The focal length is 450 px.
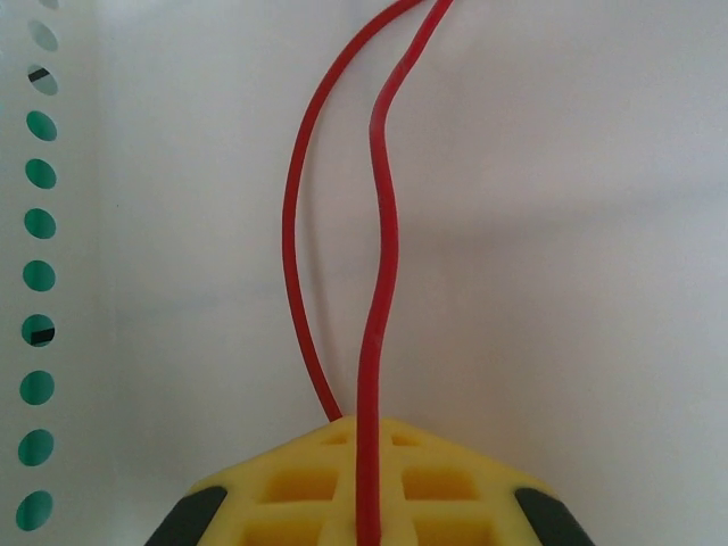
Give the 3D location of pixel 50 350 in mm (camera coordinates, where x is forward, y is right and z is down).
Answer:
(121, -85, 21)

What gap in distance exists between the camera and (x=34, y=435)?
0.115 metres

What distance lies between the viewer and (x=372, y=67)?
11.5 cm

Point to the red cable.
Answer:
(389,228)

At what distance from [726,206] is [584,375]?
4.1 cm

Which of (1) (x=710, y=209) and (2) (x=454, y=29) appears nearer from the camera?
(1) (x=710, y=209)

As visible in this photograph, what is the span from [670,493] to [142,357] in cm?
12.9

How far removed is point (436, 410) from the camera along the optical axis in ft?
0.322

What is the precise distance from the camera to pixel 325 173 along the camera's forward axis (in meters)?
0.115

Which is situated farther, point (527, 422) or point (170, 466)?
point (170, 466)

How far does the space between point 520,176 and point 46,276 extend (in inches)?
5.04

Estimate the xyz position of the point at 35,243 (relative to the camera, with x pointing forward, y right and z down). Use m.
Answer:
(0.122, -0.090, -0.009)

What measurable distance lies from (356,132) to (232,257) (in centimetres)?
4.7

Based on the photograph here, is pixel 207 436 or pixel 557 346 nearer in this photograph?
pixel 557 346

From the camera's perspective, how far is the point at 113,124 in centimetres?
14.4

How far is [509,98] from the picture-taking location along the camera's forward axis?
10.1 centimetres

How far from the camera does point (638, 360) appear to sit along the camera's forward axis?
0.086 meters

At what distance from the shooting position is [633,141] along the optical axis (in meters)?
0.091
